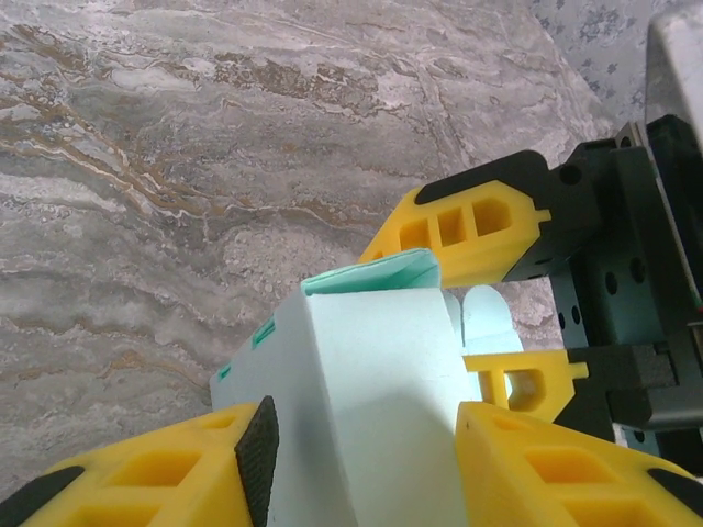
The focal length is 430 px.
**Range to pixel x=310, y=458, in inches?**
~3.6 inches

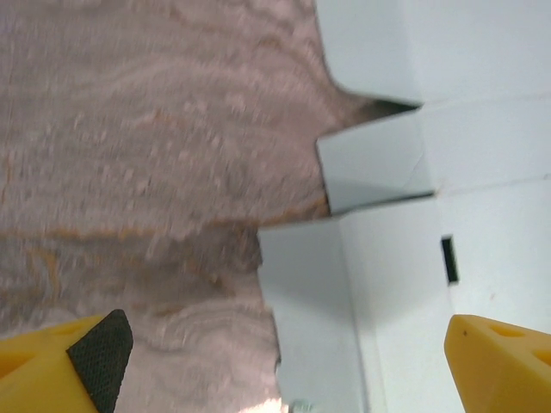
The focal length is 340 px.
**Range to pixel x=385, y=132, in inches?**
~5.9 inches

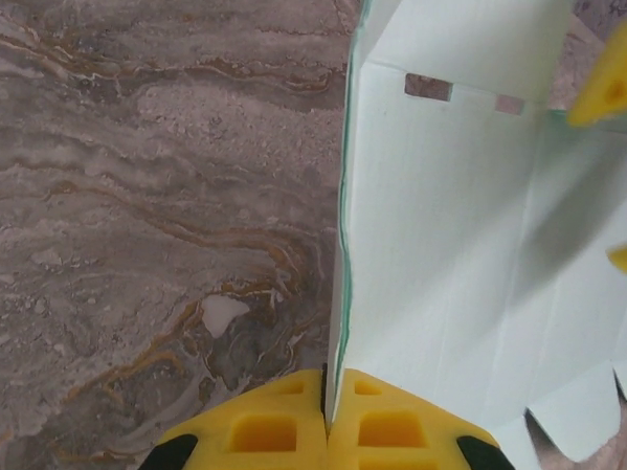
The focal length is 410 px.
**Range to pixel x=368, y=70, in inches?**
~3.9 inches

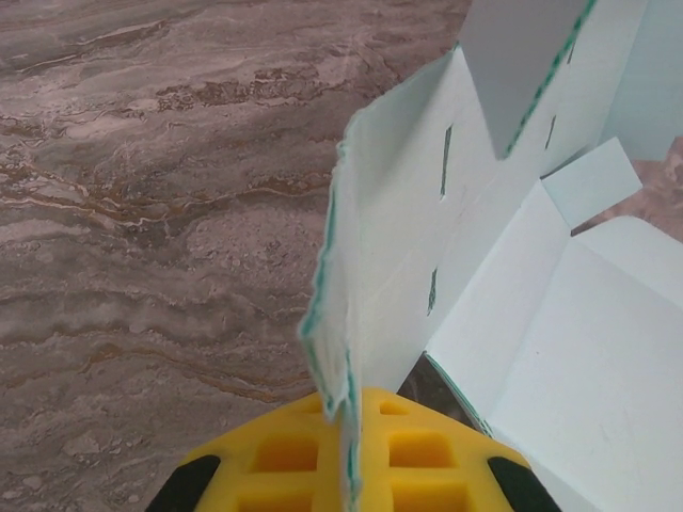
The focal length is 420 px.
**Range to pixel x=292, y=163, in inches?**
~9.8 inches

